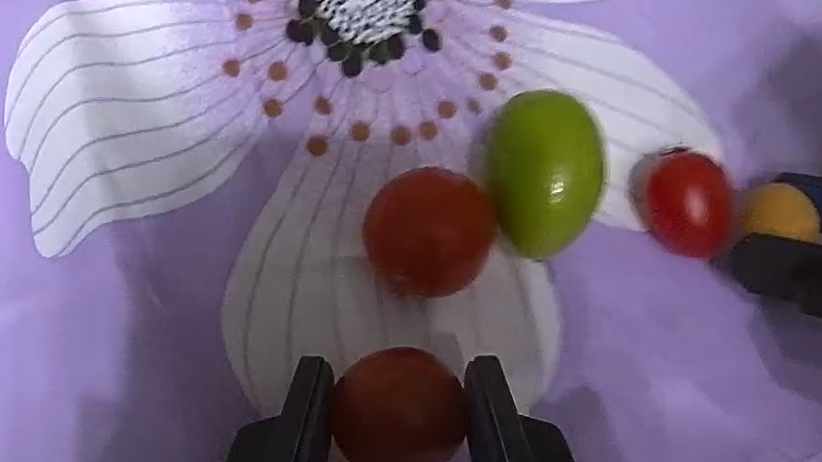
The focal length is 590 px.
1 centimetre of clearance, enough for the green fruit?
nope

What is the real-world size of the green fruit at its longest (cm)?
Somewhere around 4 centimetres.

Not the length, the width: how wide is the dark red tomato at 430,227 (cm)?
About 3 centimetres, judging by the image.

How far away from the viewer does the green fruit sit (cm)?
The green fruit sits about 14 centimetres away.

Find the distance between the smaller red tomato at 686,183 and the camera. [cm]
It's about 15 centimetres away.

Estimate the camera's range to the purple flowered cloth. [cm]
Somewhere near 13 centimetres.

